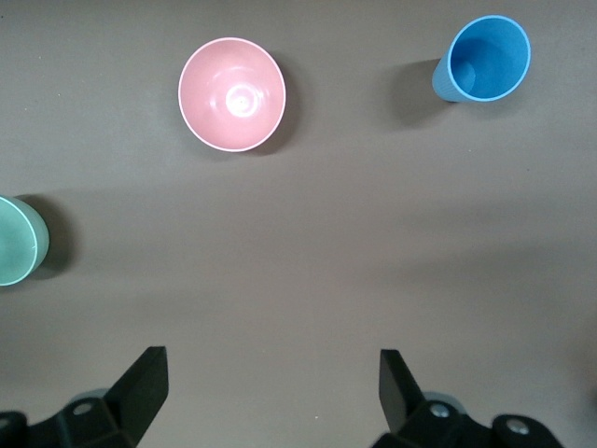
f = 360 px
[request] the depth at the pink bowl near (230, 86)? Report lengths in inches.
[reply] 19.0 in
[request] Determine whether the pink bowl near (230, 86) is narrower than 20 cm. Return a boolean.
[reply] true
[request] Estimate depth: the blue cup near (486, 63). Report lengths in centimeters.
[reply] 43.5 cm
